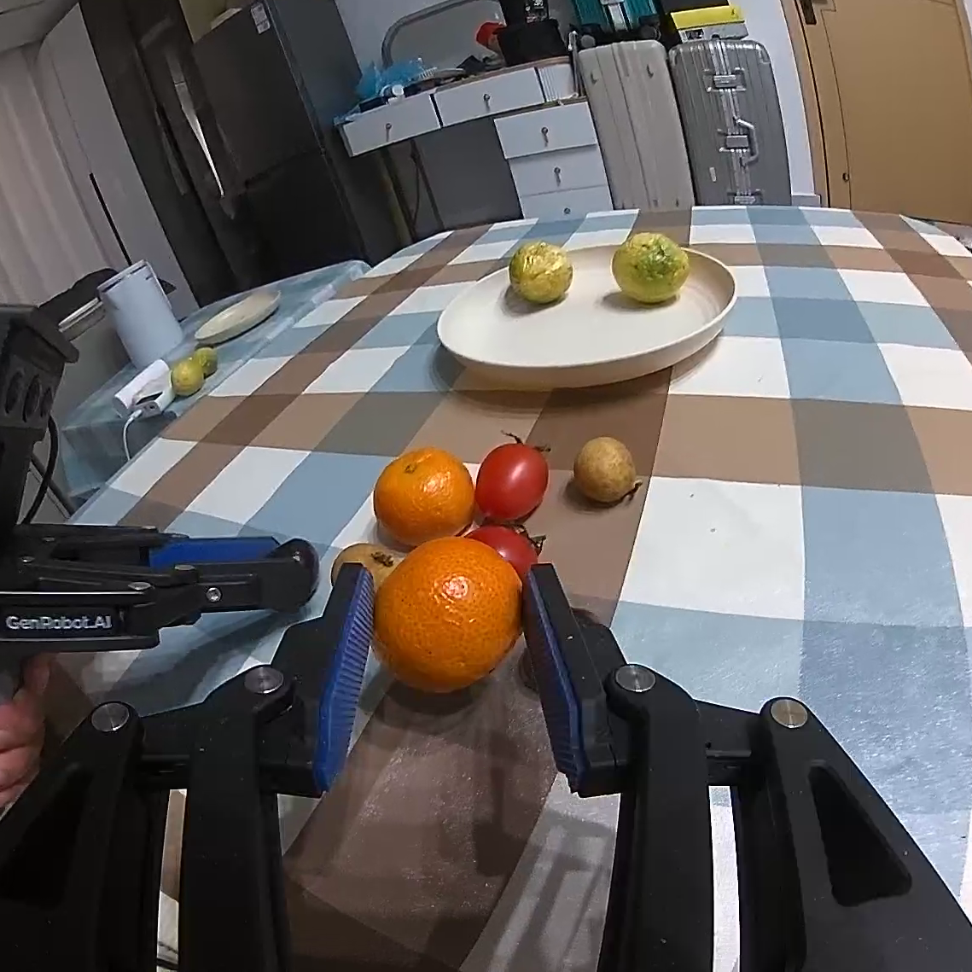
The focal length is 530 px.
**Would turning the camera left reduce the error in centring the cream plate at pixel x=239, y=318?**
yes

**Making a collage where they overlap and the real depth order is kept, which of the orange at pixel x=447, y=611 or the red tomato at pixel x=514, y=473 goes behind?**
the red tomato

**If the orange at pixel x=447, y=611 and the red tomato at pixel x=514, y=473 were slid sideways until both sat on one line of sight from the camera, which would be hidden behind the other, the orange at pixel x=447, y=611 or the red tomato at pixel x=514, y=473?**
the red tomato

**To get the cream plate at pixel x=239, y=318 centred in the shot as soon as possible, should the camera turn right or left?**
left

